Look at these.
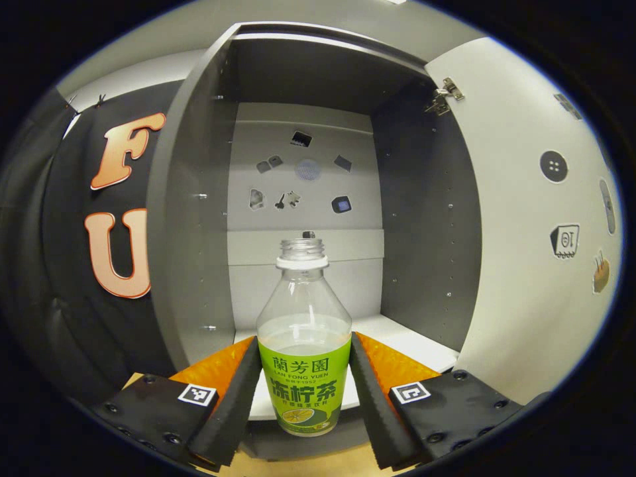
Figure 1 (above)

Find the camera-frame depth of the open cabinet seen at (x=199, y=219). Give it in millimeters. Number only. 205
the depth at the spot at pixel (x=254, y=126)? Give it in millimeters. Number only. 425
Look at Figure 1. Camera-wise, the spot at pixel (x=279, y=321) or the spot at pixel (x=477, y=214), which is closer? spot at pixel (x=279, y=321)
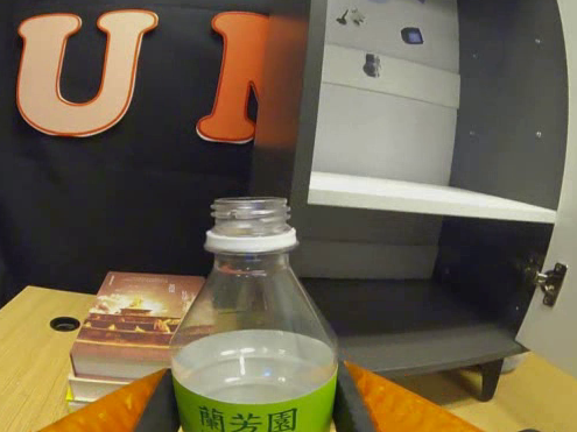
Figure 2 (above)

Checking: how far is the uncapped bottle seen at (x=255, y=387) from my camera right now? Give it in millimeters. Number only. 107
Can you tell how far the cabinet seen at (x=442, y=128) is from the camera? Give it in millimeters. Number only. 624
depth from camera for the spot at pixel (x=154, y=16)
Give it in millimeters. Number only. 614
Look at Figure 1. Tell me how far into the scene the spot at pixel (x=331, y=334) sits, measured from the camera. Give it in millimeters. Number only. 110
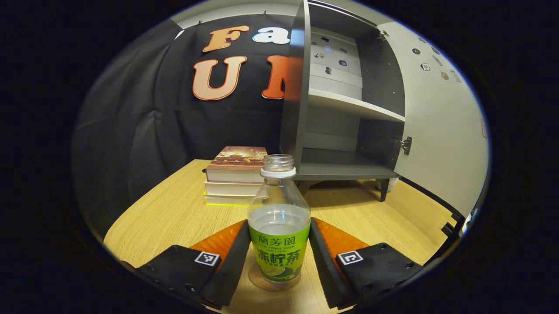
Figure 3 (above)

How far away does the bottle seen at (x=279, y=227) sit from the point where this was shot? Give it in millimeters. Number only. 103
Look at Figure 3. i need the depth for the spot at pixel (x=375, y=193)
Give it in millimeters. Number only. 425
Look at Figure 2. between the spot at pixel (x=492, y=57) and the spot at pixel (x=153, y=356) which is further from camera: spot at pixel (x=492, y=57)
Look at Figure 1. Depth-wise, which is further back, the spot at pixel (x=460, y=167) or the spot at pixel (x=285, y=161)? spot at pixel (x=285, y=161)
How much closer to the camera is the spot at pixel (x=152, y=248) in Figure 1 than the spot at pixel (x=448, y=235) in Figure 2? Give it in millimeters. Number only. 500
